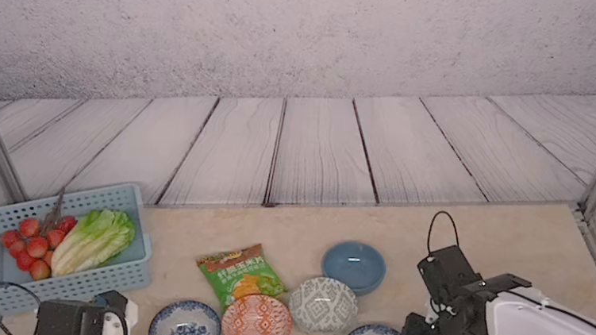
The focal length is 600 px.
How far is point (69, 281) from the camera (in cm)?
103.8
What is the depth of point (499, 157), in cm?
118.4
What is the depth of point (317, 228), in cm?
121.1
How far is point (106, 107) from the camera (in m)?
1.095
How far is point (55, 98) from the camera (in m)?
1.080
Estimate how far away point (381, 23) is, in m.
0.976
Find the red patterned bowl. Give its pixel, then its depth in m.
(254, 324), 1.037 m
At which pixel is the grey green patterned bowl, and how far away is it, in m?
(323, 306), 1.063 m
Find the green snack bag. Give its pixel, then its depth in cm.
(246, 271), 107.7 cm
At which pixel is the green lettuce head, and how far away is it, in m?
(100, 236), 1.106 m
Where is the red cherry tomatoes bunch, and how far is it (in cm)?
(32, 245), 112.3 cm
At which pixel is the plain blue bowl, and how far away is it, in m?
(359, 266), 1.102 m
